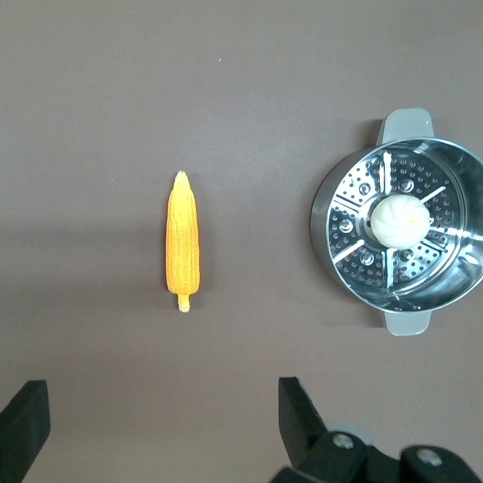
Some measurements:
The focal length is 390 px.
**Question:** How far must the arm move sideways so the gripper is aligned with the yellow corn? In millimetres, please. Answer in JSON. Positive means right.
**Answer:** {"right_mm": 3}

